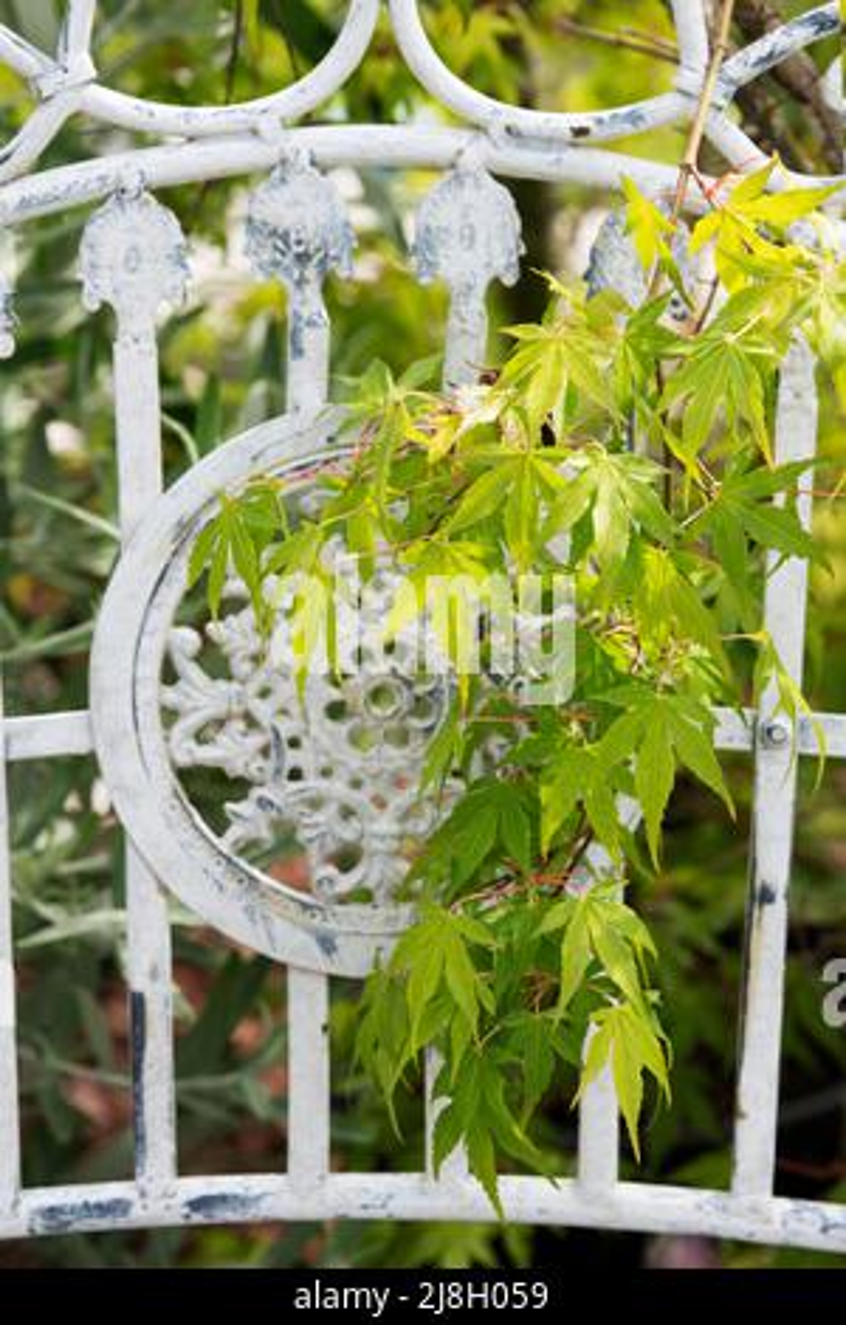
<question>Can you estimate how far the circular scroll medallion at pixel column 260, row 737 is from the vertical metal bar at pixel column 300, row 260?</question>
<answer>0.19 m</answer>
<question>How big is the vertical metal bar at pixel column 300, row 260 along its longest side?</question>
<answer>0.39 m</answer>
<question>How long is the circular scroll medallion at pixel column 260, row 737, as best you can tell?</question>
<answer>0.20 m</answer>
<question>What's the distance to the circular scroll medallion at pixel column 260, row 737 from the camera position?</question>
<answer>1.27 m</answer>
